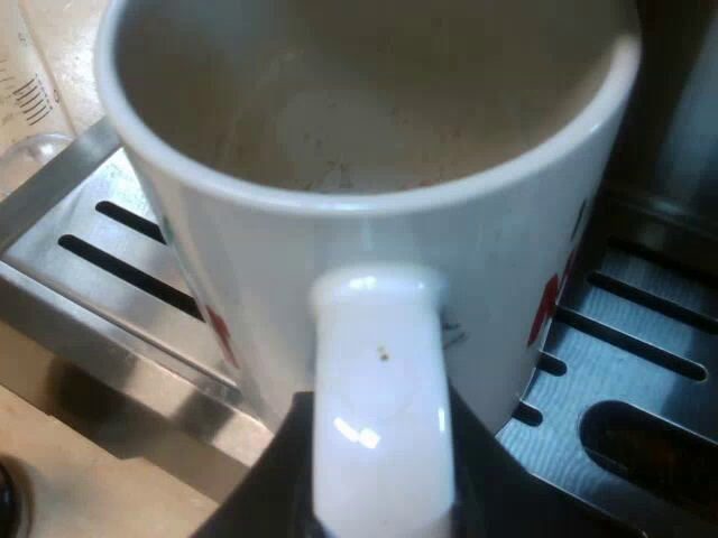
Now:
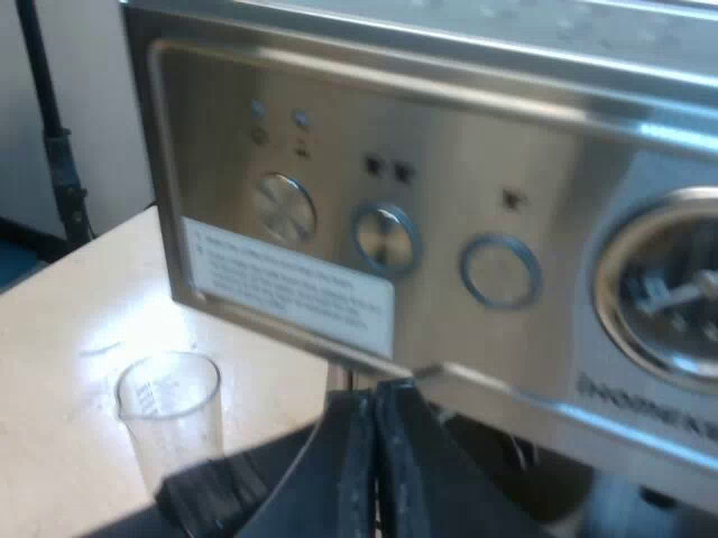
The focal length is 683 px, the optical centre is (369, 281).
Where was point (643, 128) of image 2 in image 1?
out of view
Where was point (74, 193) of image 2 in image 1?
out of view
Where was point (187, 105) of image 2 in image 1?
out of view
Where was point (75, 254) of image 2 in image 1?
out of view
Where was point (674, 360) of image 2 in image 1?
out of view
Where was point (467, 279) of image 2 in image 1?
out of view
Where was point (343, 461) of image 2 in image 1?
on the gripper
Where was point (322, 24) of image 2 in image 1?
out of view
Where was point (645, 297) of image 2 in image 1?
out of view
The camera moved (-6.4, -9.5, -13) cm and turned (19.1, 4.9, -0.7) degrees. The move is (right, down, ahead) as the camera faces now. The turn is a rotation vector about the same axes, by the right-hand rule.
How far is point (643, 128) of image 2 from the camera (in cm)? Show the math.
Match in image 1: out of view, so can't triangulate
Depth ~ 13.5 cm
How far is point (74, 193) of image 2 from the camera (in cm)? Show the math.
Match in image 1: out of view, so can't triangulate
Depth ~ 145.6 cm
